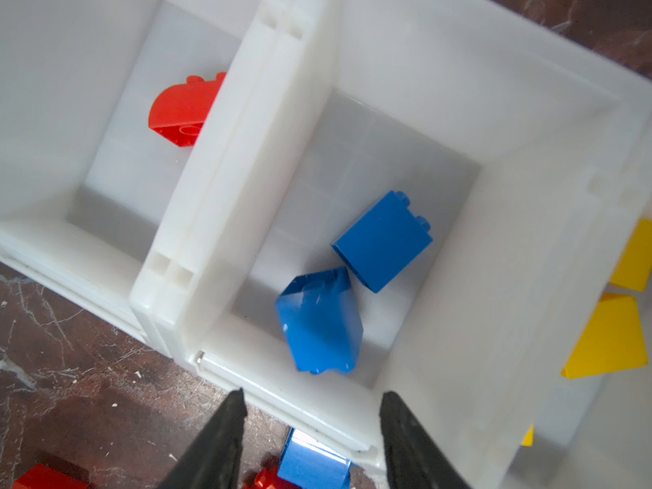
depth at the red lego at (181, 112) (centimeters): 13.6
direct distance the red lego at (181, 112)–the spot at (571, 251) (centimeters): 17.2
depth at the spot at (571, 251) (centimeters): 9.6
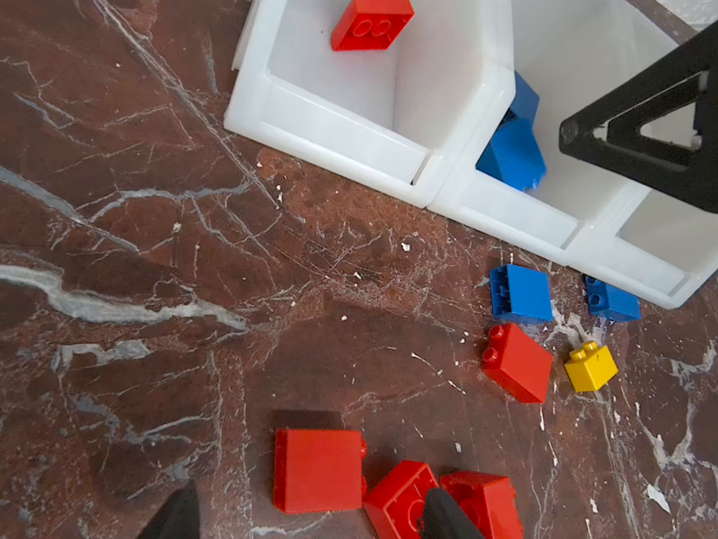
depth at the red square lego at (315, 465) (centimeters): 18.6
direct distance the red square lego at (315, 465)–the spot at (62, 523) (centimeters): 10.1
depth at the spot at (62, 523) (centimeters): 14.4
